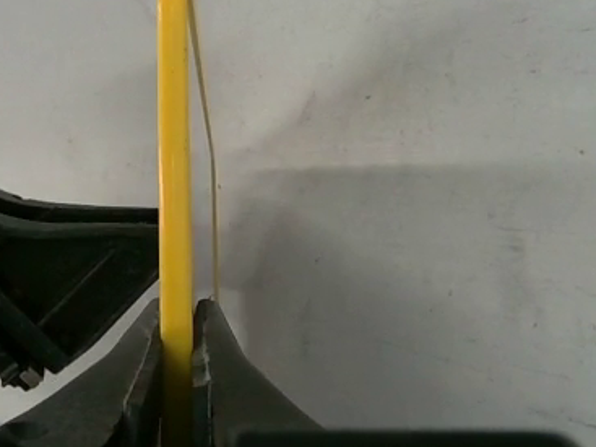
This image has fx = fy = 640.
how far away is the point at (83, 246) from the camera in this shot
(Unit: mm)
273 mm
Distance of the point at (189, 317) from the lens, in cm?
11.1 cm
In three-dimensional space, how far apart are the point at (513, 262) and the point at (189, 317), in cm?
16.7 cm
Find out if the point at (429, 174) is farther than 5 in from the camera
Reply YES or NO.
YES
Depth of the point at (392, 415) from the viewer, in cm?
27.1 cm
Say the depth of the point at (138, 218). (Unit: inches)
12.2 in
